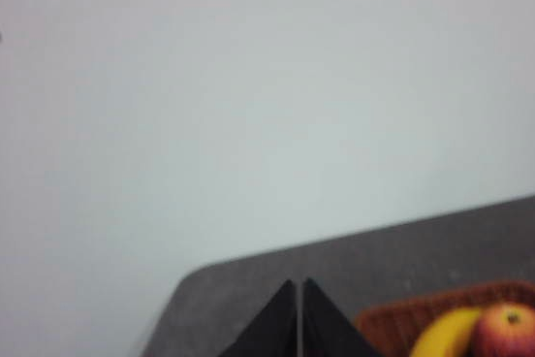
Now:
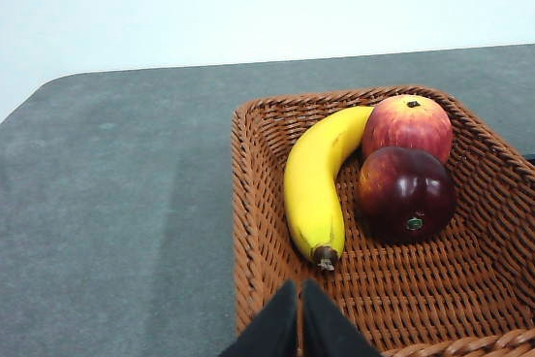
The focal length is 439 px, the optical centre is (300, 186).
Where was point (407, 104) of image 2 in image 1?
[508, 320]
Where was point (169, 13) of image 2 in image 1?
[274, 207]
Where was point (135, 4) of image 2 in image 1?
[247, 206]
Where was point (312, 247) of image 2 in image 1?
out of view
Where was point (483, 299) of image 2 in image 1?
out of view
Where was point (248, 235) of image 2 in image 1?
out of view
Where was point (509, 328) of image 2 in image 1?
out of view
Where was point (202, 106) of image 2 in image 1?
hidden
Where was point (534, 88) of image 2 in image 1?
out of view
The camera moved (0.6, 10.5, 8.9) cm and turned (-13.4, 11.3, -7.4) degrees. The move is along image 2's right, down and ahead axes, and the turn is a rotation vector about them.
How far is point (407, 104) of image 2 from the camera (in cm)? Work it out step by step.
Match in image 1: (508, 320)
Lens distortion: small
Without the rotation = (508, 320) rotated by (13.4, -11.3, 7.4) degrees = (393, 226)
Shift in y = 226 - 104 = 122 px
Pixels from centre = 226 - 186 = 40 px
Depth = (focal length × move down - pixels from centre × move ahead) / shift = (439 × 10.5 - 40 × 8.9) / 122 = (4609.5 - 356) / 122 = 4253.5 / 122 = 34.9 cm
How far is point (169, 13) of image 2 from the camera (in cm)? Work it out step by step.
Match in image 1: (274, 207)
Lens distortion: small
Without the rotation = (274, 207) rotated by (13.4, -11.3, 7.4) degrees = (188, 93)
Shift in y = 93 - 13 = 80 px
Pixels from centre = 93 - 186 = -93 px
Depth = (focal length × move down - pixels from centre × move ahead) / shift = (439 × 10.5 - (-93) × 8.9) / 80 = (4609.5 - (-827.7)) / 80 = 5437.2 / 80 = 68.0 cm
